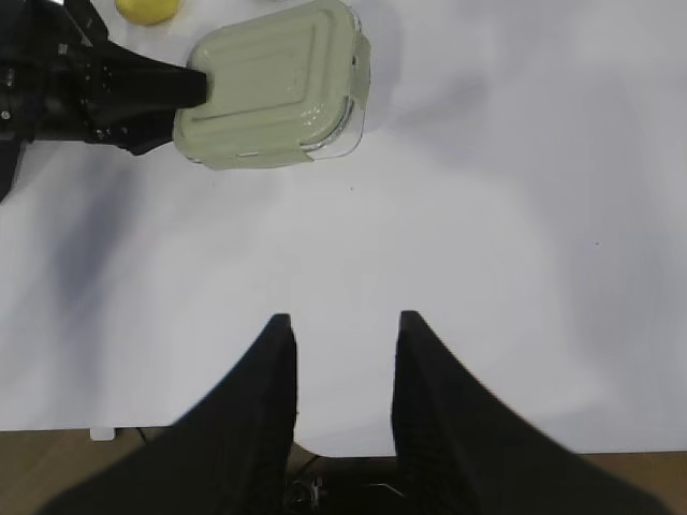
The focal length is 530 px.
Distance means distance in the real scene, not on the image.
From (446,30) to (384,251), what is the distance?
21.2cm

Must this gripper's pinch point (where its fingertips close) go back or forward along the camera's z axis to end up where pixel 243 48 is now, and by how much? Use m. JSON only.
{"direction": "forward", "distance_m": 0.226}

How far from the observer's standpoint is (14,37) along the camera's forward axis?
1.055ft

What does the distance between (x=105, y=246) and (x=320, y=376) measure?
0.785ft

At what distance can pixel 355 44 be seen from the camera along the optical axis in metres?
0.309

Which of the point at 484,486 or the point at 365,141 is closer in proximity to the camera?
the point at 484,486

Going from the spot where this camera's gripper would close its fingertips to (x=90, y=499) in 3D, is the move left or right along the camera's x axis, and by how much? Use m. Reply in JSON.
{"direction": "left", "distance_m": 0.027}

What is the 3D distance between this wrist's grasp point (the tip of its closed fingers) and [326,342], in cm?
29.9

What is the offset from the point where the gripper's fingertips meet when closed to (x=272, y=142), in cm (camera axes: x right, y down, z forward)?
(-4.4, -8.4, 20.2)

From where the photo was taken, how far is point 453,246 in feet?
1.361

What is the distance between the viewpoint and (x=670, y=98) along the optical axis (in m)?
0.410

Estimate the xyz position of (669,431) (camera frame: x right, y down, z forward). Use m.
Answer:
(0.210, 0.126, 0.344)

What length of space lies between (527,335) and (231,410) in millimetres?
340

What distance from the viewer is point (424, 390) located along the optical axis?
87mm

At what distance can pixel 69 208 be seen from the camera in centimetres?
51.1

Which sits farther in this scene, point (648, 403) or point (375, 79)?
point (375, 79)

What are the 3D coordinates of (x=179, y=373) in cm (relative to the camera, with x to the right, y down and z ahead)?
(-13.7, 11.2, 43.5)

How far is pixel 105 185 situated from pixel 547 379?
425mm

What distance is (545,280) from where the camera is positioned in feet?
1.282

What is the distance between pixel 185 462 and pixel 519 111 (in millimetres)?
425

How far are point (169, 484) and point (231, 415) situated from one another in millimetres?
18

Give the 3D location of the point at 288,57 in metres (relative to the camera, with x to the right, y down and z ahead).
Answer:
(-0.036, -0.112, 0.327)

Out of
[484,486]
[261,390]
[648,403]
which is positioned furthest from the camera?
[648,403]

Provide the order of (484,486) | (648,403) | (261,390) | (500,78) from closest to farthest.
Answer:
(484,486) < (261,390) < (648,403) < (500,78)

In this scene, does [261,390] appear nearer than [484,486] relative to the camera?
No

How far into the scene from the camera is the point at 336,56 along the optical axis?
0.310 metres

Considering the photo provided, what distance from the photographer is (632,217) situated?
1.280 feet
